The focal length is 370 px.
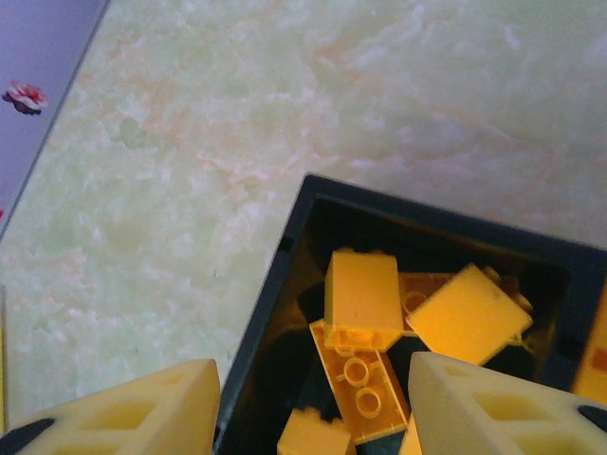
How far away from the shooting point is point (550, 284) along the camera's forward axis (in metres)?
0.136

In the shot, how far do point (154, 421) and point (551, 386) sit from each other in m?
0.123

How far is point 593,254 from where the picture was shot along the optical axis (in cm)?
12.3

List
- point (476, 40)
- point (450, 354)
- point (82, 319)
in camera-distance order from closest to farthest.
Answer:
point (450, 354)
point (476, 40)
point (82, 319)

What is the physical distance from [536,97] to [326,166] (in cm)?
13.2

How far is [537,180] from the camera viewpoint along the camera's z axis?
20.4 cm

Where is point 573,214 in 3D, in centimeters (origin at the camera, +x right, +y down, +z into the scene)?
(14.2, -0.7, 19.4)

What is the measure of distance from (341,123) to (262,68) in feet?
0.298

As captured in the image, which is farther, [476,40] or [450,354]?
[476,40]

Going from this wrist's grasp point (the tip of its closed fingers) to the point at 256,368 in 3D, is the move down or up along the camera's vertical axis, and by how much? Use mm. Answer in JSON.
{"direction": "down", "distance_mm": 27}

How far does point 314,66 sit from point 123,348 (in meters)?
0.266

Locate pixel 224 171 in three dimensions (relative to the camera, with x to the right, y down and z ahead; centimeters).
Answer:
(-6.4, -4.5, 29.1)

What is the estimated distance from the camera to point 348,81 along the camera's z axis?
26.5cm

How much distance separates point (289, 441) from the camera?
0.580 ft

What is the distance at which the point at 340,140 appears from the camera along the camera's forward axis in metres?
0.257

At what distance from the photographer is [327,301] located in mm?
189

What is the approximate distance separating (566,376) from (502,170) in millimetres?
128

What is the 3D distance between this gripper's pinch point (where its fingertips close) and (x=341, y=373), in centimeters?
11.8

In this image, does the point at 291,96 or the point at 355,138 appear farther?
the point at 291,96

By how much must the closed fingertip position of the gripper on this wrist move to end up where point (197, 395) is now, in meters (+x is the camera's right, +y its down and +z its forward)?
(-0.025, -0.001, -0.015)

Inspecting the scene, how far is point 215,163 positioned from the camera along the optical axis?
0.295m

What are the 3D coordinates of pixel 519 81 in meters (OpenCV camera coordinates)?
(0.128, -0.088, 0.220)

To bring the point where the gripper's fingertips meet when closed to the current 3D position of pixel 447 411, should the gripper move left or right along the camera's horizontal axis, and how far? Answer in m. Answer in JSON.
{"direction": "right", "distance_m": 0.025}

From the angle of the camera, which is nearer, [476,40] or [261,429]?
[261,429]

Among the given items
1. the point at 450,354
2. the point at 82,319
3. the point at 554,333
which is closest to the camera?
the point at 554,333

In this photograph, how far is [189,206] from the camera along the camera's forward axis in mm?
296

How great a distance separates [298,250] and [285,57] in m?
0.191
